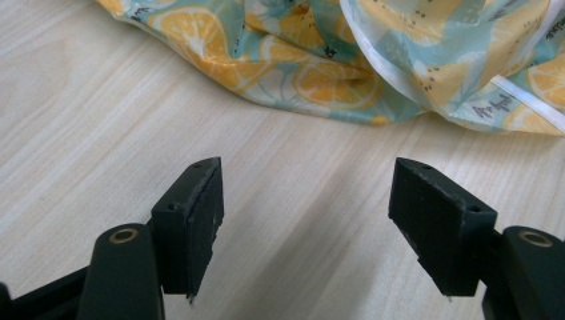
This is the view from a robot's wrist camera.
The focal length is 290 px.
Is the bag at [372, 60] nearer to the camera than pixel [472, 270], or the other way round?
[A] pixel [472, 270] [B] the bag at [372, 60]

A

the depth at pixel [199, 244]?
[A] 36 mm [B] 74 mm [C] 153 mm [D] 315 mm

B

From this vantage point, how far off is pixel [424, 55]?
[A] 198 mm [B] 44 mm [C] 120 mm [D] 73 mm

C

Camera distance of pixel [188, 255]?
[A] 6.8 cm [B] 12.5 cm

A

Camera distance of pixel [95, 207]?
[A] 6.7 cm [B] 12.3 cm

B

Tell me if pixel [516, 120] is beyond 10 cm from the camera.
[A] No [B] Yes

B

